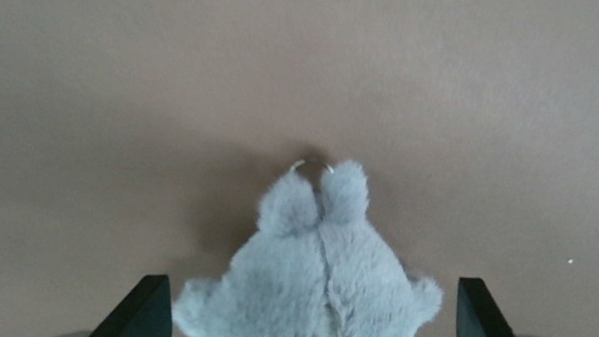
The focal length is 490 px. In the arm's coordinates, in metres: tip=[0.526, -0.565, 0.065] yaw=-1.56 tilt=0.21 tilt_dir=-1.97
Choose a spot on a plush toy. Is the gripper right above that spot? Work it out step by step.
Plush toy: at (315, 316)
Spot straight below the gripper: (312, 301)
Offset right in the picture ~ 0.001 m
Offset up in the picture ~ -0.005 m
Picture right, in the arm's axes = (cos(yaw), sin(yaw)) = (cos(-1.56), sin(-1.56)) = (0.011, -1.000)
Picture up, in the arm's axes = (-sin(yaw), cos(yaw)) = (1.000, 0.011)
Move = offset right * picture right + offset up * picture up = 0.001 * (0.011, -1.000) + (-0.005) * (1.000, 0.011) = (-0.005, -0.001) m
Goal = tip + move = (0.526, -0.565) + (-0.005, -0.001) = (0.521, -0.566) m
Length of the move = sqrt((-0.005)**2 + (-0.001)**2) = 0.005 m
Lined up (within 0.02 m)? 0.005 < 0.02, so yes
